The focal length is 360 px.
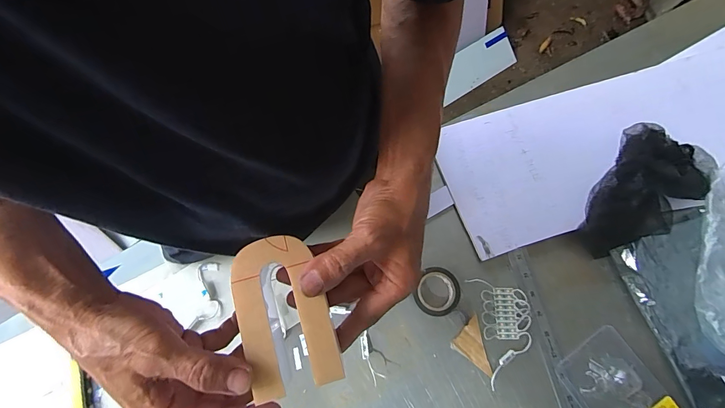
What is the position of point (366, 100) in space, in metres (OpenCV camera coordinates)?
(0.004, -0.101, 0.356)

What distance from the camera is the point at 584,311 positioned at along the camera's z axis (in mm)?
478

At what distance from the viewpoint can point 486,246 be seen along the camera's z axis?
492 millimetres

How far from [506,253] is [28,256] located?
49.1 centimetres

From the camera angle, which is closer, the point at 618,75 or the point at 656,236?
the point at 656,236

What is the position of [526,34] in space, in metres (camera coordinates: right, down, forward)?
(0.683, -0.704, 1.513)

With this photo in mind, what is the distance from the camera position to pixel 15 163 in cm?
20.5

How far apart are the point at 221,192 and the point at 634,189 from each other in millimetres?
494

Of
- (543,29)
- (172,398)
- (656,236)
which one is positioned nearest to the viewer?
(172,398)

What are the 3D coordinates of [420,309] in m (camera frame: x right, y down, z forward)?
(0.074, 0.136, 0.469)

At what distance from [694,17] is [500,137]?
17.58 inches

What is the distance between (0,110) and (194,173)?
3.92 inches

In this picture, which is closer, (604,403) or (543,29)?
(604,403)

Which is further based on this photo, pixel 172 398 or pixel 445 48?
pixel 445 48

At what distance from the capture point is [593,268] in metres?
0.501

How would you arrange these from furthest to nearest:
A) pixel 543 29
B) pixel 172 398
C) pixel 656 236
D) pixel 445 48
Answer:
pixel 543 29 → pixel 656 236 → pixel 445 48 → pixel 172 398

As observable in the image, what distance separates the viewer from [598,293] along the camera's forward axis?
1.605ft

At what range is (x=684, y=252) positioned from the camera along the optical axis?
1.576ft

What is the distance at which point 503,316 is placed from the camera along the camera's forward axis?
0.469 m

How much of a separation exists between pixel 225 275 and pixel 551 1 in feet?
5.904

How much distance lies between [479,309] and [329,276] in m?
0.284

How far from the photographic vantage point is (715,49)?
1.976ft

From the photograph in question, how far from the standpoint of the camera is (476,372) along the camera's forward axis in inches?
17.79
